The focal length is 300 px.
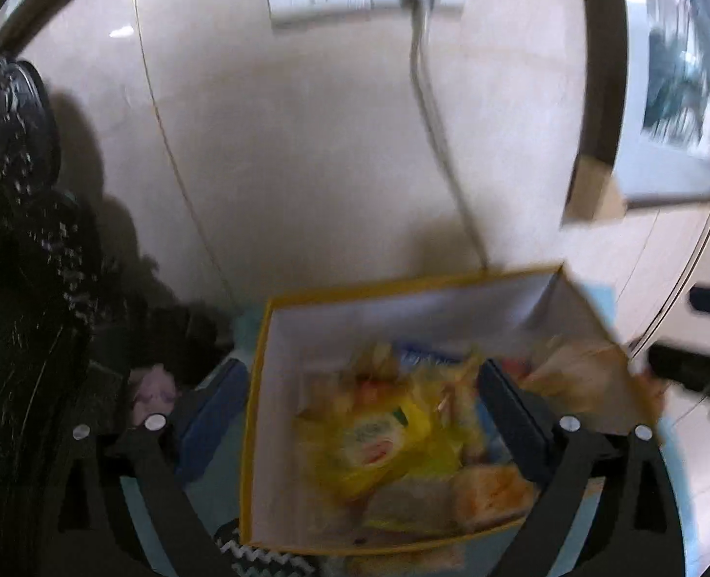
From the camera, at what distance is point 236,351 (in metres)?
0.330

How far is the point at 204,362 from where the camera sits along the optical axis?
1.107 feet

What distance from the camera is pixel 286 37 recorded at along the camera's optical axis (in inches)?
7.21

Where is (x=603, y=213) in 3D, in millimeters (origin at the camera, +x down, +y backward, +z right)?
(-94, -281, 322)

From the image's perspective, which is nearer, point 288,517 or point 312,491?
point 288,517

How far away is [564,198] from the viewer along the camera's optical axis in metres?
0.324

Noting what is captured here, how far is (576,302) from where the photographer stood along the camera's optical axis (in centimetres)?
25.0

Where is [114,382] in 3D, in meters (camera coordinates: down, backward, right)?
(0.127, -0.287, -0.316)

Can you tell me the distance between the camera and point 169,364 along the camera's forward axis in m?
0.335

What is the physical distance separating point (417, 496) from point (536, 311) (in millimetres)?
251

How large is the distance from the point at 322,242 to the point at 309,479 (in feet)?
0.843

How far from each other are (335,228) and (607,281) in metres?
0.574

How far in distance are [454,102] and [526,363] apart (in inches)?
11.53

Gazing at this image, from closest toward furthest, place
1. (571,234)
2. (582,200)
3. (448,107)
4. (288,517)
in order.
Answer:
(288,517) < (448,107) < (582,200) < (571,234)

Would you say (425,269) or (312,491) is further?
(425,269)

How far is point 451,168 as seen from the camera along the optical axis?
28.9 cm

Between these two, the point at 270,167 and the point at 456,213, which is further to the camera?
the point at 456,213

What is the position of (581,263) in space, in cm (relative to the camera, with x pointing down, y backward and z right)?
(-4.0, -41.7, 39.7)

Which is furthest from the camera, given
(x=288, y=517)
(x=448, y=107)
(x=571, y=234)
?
(x=571, y=234)

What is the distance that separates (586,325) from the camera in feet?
0.767

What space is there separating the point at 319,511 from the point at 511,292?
298mm

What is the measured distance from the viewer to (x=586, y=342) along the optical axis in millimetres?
233

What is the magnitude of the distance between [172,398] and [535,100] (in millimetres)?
582
